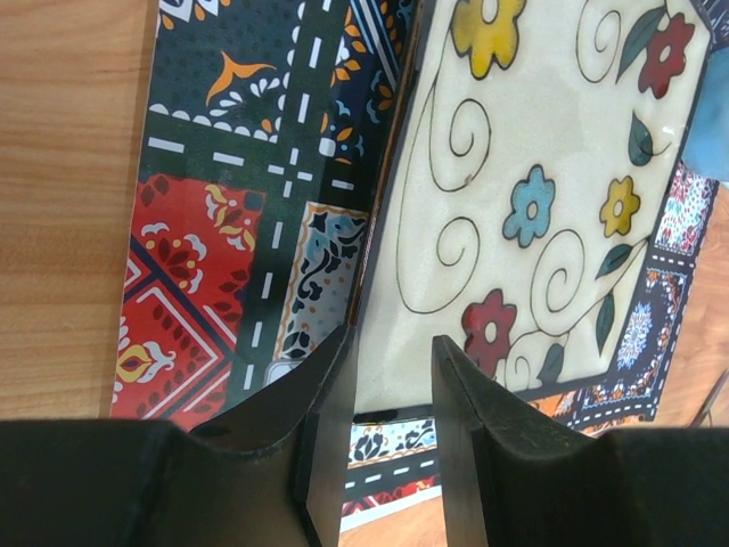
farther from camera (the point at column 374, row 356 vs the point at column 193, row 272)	the point at column 374, row 356
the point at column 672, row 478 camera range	3 cm
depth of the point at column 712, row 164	30 cm
